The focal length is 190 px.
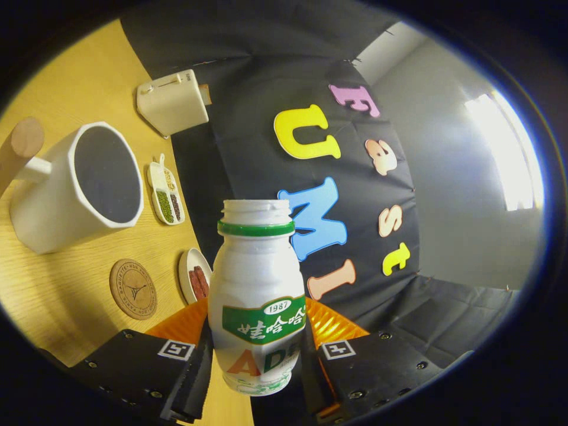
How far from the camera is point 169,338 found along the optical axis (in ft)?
0.215

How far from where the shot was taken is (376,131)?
98.5cm

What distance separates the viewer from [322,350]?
0.064 m

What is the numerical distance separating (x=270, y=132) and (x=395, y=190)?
786 mm

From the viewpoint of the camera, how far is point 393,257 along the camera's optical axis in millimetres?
1012

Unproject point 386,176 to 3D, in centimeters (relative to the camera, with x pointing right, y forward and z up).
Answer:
(59.2, 98.5, 24.0)

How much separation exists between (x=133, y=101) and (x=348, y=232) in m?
1.045

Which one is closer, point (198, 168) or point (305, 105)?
point (198, 168)

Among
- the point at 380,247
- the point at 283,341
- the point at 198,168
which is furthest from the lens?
the point at 380,247

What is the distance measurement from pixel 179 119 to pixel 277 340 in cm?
62.2

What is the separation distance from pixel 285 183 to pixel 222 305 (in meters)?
0.764

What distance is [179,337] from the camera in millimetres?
69

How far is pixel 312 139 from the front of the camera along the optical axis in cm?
86.1

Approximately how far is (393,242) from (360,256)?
0.260 meters

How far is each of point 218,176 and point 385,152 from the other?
3.090 ft

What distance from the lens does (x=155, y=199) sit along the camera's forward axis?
34.6 centimetres

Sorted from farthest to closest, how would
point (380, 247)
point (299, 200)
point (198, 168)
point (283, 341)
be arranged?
1. point (380, 247)
2. point (299, 200)
3. point (198, 168)
4. point (283, 341)

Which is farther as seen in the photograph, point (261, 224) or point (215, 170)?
point (215, 170)

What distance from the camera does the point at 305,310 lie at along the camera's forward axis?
0.099m

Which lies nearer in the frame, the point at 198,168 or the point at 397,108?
the point at 198,168

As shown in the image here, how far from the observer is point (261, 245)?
8.9 centimetres

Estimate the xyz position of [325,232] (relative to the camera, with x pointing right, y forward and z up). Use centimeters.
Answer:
(19.4, 87.8, -10.3)

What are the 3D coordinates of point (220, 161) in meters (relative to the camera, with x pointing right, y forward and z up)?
(-0.253, 0.743, 0.245)
